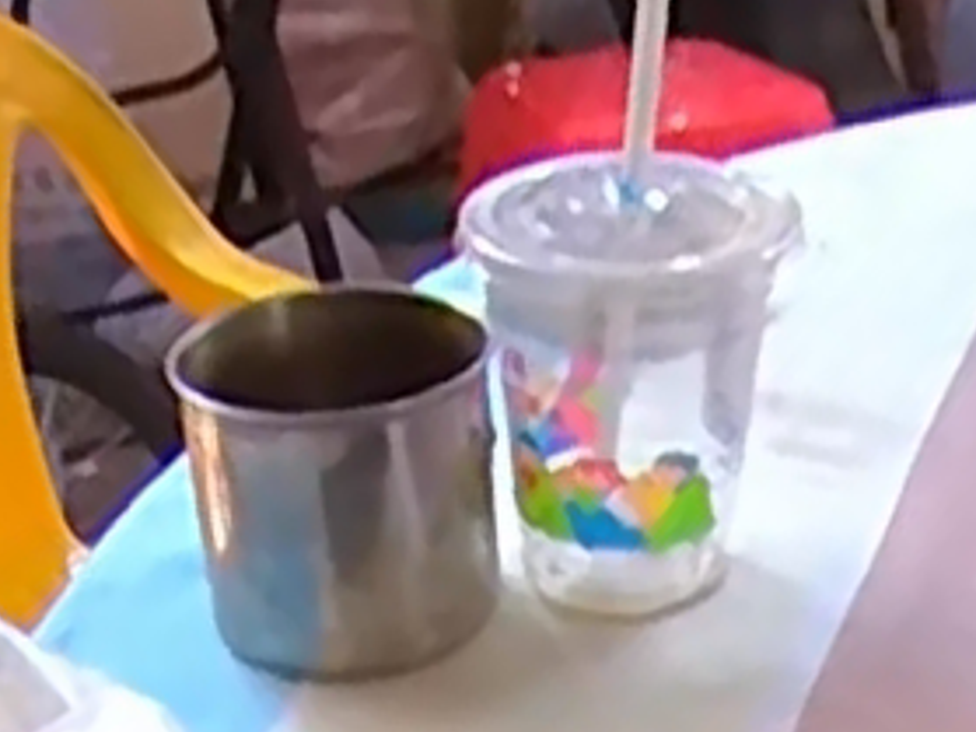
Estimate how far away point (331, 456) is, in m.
0.604
